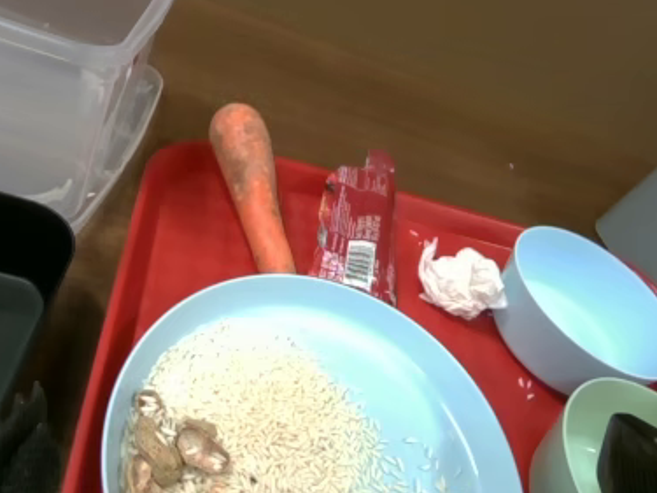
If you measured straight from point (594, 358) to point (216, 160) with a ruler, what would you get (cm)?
About 25.3 cm.
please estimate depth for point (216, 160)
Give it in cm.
About 36.6 cm.
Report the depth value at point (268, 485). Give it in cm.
About 23.2 cm.
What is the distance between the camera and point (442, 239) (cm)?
About 41.7 cm.
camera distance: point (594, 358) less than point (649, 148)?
Yes.
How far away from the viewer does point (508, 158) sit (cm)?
About 56.2 cm.
